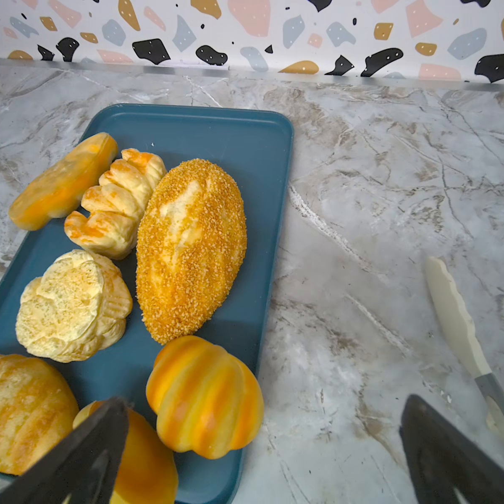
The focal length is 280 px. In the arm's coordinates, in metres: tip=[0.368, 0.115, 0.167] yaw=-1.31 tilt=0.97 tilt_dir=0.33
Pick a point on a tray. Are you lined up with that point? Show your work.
Tray: pixel (243, 140)
Going straight down, the gripper lands at: (280, 412)
Error right in the image ≈ -0.036 m
Error up in the image ≈ 0.276 m
Image right, in the arm's axes = (cos(yaw), sin(yaw)) = (cos(-1.31), sin(-1.31)) = (0.258, -0.966)
Image up, in the arm's axes = (-sin(yaw), cos(yaw)) = (0.966, 0.258)
Move = error right × image right + error up × image up = -0.036 × (0.258, -0.966) + 0.276 × (0.966, 0.258) = (0.257, 0.106) m
Target = tip + move = (0.368, 0.115) + (0.257, 0.106) = (0.625, 0.221) m
Distance to move = √(0.257² + 0.106²) = 0.278 m
Lined up (within 0.02 m)? 0.278 ≥ 0.02, so no
